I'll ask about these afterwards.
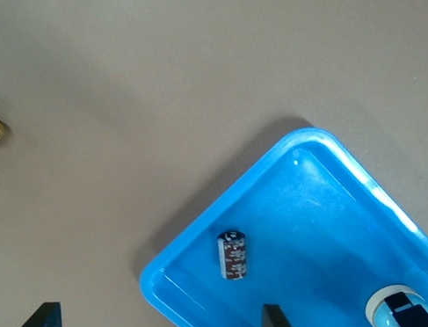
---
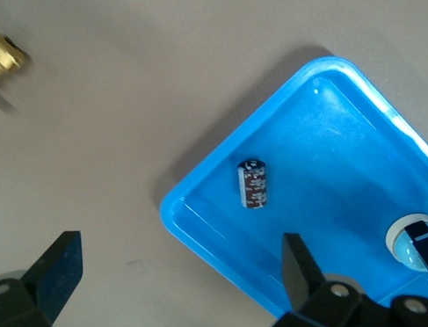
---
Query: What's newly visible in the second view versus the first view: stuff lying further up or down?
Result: down
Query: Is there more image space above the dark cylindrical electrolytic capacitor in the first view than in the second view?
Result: yes
